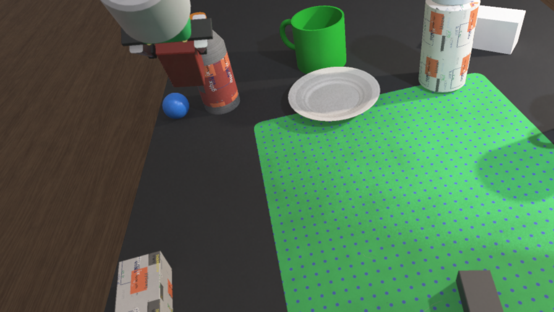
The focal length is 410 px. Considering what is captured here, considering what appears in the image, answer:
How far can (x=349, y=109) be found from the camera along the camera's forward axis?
62.2 centimetres

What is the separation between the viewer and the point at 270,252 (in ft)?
1.53

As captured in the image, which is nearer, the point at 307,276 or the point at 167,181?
the point at 307,276

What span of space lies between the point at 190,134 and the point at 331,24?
0.32 m

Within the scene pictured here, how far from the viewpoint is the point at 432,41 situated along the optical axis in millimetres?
570

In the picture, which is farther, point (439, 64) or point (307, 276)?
point (439, 64)

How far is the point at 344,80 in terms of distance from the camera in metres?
0.67

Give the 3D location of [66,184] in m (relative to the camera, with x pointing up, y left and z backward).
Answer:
(-0.107, 0.798, -1.552)

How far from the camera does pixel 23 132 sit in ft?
6.10

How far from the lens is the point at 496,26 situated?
648mm

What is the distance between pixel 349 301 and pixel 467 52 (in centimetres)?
38.5

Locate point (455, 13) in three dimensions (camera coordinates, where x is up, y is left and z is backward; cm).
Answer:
(18.3, -23.0, -52.9)

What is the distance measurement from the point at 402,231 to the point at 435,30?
28.3 cm

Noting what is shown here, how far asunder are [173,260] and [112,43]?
2221mm

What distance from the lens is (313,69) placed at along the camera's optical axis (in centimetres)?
70.2

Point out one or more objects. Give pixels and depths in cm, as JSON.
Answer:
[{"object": "mug", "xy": [317, 42], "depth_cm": 66.5}, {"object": "plate", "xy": [334, 93], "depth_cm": 65.7}, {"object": "block", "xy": [182, 63], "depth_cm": 43.9}]

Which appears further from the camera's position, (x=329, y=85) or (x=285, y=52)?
(x=285, y=52)

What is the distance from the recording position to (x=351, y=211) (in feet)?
1.61
